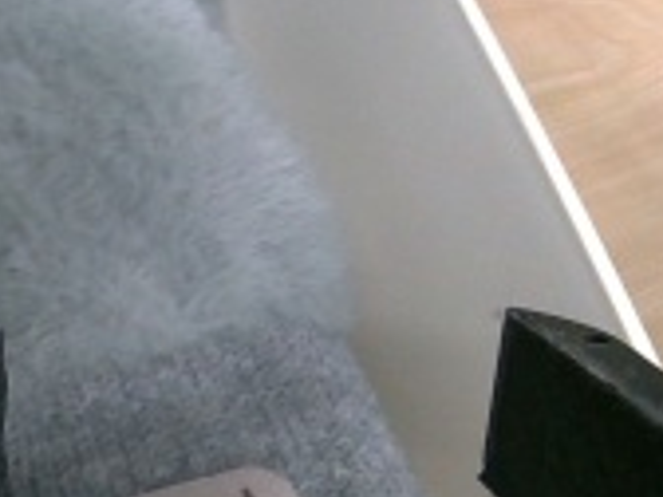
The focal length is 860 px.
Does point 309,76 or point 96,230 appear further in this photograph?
point 309,76

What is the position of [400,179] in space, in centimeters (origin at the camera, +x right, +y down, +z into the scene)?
(1.2, -1.3, 16.9)

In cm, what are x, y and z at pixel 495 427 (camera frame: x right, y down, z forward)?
(1.9, 2.1, 10.5)

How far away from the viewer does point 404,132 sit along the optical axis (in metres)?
0.168

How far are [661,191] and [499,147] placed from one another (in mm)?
209

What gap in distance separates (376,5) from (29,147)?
2.82 inches

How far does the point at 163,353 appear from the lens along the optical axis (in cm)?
13.4

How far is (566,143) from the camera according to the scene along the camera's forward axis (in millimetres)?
326

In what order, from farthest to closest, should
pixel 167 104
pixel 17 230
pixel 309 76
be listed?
pixel 309 76 → pixel 167 104 → pixel 17 230

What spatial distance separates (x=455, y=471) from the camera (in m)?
0.160

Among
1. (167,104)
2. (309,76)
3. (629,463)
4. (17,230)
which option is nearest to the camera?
(629,463)

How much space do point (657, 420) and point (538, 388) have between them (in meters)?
0.018

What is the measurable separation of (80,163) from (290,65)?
60mm

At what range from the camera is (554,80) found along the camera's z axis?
0.339 m

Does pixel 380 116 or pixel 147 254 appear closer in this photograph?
pixel 147 254

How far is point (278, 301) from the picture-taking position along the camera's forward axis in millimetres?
148

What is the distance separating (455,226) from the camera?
0.163 m

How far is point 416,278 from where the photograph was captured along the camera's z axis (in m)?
0.168

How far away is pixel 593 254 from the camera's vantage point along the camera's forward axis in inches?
5.81

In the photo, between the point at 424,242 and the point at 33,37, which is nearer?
the point at 33,37

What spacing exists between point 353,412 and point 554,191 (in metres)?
0.049

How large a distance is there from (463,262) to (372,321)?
23 mm

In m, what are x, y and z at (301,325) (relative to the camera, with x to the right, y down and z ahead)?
(-0.005, 0.013, 0.149)
